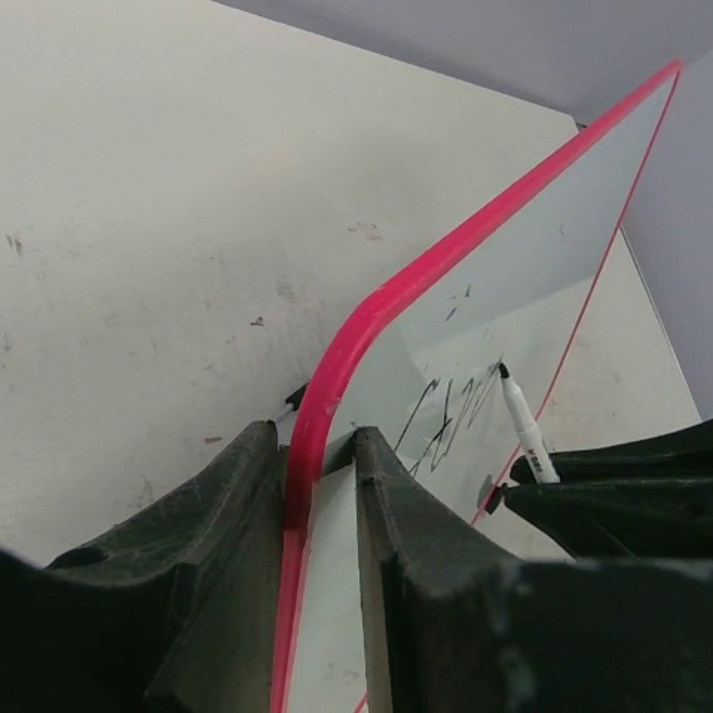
### Lateral offset direction of the white marker relative to the TCP: left or right?
a: left b: right
b

### Compute the distance along the gripper's forward axis from the finger tips to the white marker.
a: 8 centimetres b: 29 centimetres c: 19 centimetres d: 12 centimetres
a

### How far laterally do the gripper fingers have to travel to be aligned with the pale glossy whiteboard near (418, 389)?
a: left by 3 centimetres b: right by 3 centimetres
b

